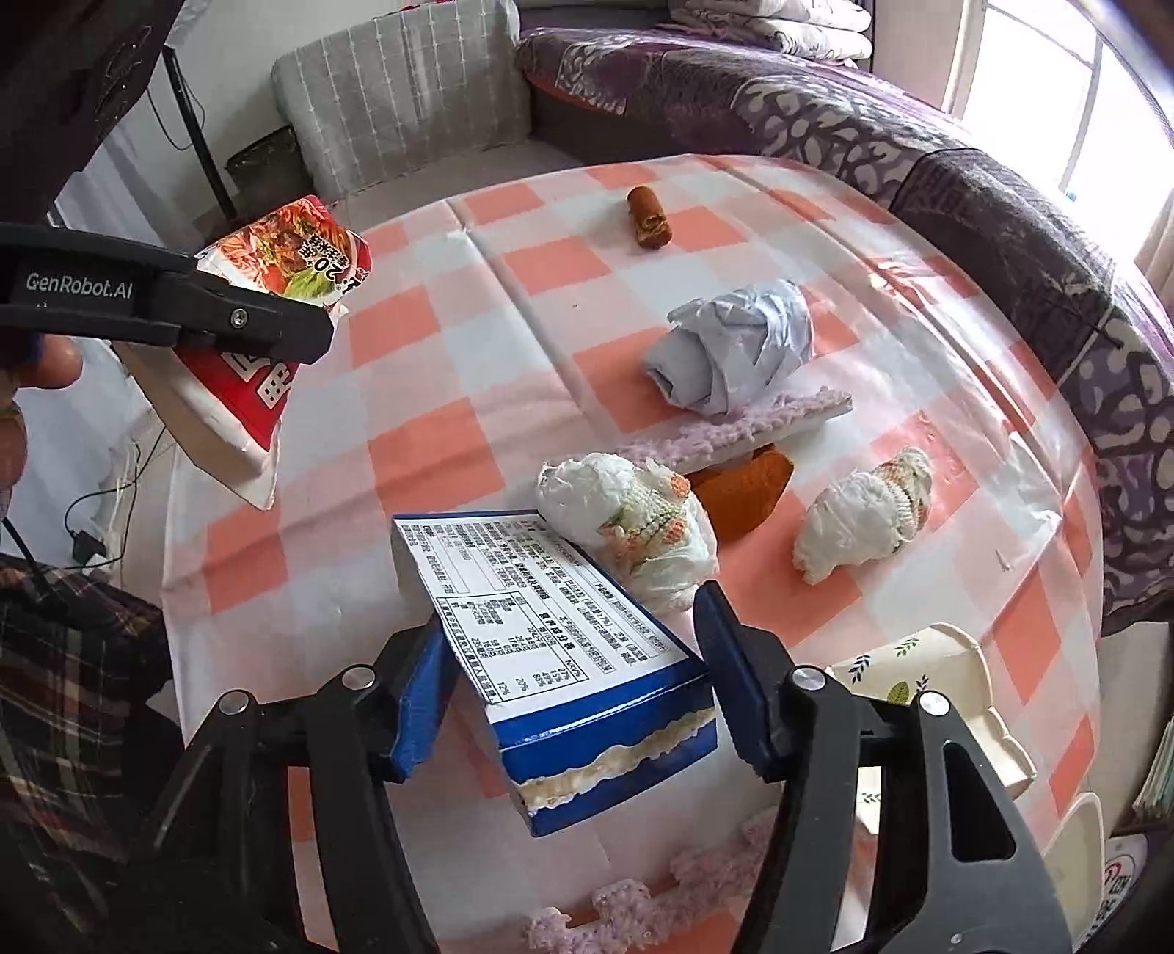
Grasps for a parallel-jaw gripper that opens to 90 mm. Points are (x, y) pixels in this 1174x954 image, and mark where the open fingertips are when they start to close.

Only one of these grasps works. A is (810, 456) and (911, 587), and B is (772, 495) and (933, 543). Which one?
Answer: A

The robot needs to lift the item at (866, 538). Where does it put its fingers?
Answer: [[831, 465], [896, 584]]

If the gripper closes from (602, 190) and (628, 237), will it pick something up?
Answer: No

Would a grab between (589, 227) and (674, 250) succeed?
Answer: No

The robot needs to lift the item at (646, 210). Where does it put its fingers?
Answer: [[616, 223], [676, 221]]

